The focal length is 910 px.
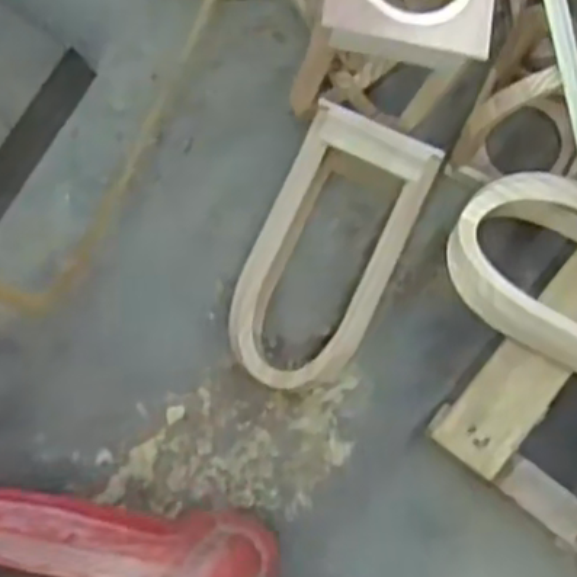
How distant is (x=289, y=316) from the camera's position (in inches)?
36.53

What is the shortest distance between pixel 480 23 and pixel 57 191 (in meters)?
0.507

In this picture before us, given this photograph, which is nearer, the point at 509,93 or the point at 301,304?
the point at 509,93

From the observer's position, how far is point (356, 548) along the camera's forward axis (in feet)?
3.010

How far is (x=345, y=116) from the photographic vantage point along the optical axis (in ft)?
2.714

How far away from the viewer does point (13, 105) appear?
0.882 metres

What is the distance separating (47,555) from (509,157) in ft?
1.881

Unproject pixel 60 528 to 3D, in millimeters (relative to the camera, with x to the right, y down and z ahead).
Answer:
(-178, 188, 736)

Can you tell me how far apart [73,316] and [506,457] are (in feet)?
1.467

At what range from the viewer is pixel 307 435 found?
924mm

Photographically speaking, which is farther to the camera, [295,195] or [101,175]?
[101,175]

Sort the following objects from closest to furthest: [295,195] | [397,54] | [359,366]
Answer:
1. [397,54]
2. [295,195]
3. [359,366]

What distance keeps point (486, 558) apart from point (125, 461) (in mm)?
368

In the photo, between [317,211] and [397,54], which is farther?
[317,211]

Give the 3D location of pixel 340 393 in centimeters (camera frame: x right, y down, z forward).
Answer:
(5.3, 10.4, 91.7)

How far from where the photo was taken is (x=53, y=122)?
0.934 metres

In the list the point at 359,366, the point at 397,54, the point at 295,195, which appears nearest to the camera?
the point at 397,54

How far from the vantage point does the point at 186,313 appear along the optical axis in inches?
37.09

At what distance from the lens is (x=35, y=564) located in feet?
2.290

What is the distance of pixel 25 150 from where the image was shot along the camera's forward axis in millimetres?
910

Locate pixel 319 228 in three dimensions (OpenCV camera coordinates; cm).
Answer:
(3.1, -6.1, 93.0)

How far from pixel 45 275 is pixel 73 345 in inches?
3.19

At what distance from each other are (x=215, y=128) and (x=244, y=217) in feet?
0.323
